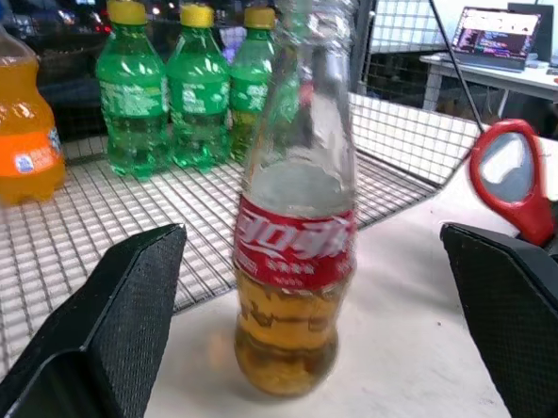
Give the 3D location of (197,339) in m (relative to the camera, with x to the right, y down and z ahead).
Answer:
(-0.047, 0.076, 0.216)

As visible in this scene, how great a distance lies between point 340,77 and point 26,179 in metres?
0.295

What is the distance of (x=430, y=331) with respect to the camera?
0.745 feet

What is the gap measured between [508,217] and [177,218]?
0.829ft

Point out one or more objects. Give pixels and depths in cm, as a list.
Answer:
- red-and-white label (295, 251): 14.7 cm

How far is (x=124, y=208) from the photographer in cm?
33.9

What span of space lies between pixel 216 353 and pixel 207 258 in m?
0.085

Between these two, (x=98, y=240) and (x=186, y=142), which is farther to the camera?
(x=186, y=142)

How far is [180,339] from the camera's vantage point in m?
0.215

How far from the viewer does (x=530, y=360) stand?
0.066 m

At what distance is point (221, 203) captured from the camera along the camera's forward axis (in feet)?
1.164

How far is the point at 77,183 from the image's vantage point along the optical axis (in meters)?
0.370

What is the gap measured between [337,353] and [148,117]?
270 millimetres

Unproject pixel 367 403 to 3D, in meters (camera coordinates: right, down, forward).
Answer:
(0.045, 0.099, 0.187)

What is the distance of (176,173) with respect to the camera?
1.339ft

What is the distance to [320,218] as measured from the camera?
0.471 ft

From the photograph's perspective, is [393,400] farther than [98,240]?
No

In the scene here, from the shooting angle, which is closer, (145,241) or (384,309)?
(145,241)
